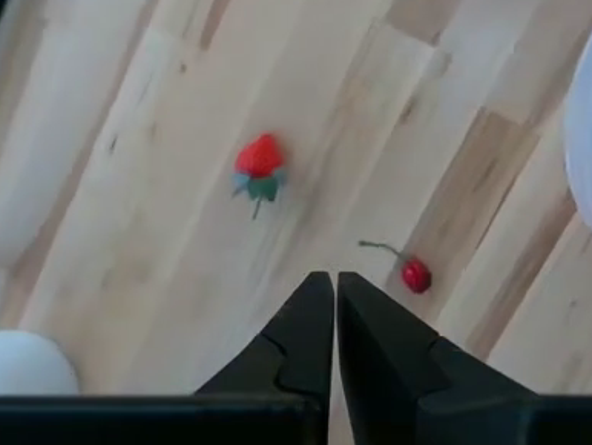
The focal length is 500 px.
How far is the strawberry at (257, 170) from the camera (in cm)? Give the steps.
Physical size: about 3.3 cm
Endpoints: (241, 152), (276, 191)
Apparent size = sqrt((276 - 241)^2 + (191 - 152)^2) = 52 px
Depth = focal length * physical size / apparent size = 500 * 3.3 / 52 = 31.7 cm
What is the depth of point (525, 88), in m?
0.31
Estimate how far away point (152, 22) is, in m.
0.33
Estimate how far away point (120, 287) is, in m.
0.35
